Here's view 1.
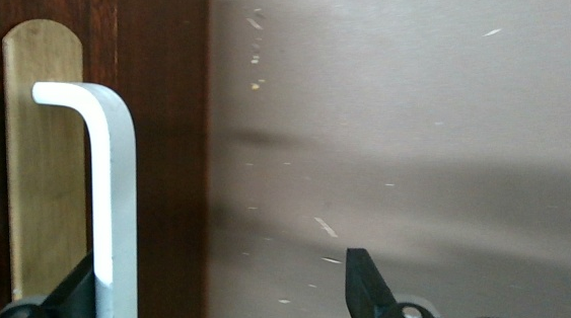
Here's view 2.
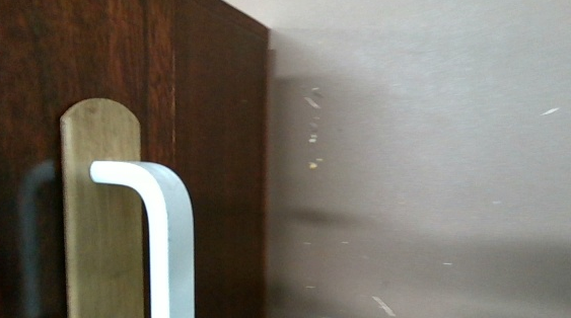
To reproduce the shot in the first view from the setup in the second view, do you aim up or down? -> Down.
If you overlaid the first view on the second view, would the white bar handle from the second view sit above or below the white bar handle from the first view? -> Below.
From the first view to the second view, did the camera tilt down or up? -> Up.
